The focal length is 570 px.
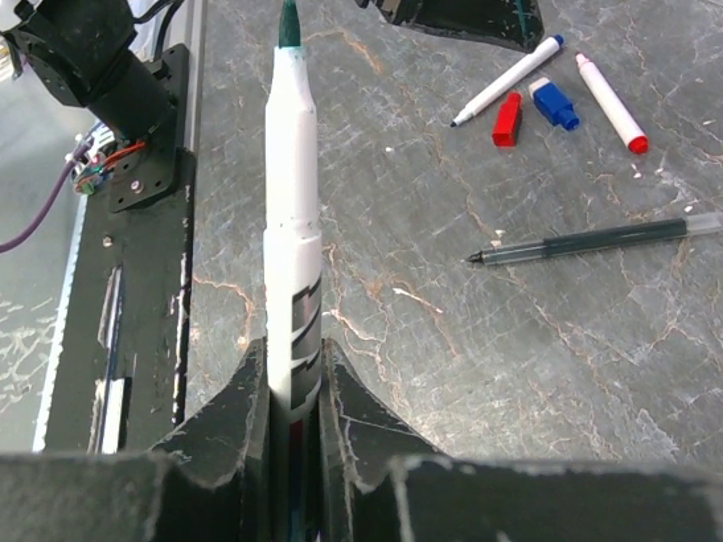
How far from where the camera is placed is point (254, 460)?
3.13 inches

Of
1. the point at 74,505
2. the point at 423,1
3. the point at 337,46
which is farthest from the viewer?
the point at 337,46

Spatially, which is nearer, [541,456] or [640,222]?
[541,456]

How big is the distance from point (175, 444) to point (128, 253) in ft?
1.319

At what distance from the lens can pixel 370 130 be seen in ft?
1.343

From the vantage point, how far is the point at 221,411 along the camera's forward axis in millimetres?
93

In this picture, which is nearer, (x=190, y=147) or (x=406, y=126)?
(x=406, y=126)

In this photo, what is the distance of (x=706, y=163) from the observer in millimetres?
304

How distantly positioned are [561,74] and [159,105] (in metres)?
0.326

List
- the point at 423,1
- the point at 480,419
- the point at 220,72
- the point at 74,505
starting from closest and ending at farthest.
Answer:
the point at 74,505, the point at 423,1, the point at 480,419, the point at 220,72

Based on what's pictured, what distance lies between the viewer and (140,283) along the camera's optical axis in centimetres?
42.3

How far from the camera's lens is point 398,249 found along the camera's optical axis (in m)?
0.350

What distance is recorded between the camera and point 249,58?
0.518 metres

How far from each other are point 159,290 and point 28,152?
0.324 metres

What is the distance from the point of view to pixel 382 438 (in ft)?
0.278

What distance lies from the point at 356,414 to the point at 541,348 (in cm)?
21.3

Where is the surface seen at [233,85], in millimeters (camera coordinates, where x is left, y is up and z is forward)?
(115, 166, 507)

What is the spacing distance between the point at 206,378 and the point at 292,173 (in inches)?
11.54

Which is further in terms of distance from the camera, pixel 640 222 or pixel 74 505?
pixel 640 222

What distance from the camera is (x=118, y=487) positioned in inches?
1.35

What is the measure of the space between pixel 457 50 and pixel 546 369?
24.2 cm

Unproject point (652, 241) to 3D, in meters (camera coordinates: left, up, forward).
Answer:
(-0.140, 0.014, 0.292)

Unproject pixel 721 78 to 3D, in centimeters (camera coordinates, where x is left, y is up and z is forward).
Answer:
(-18.9, 10.2, 32.4)
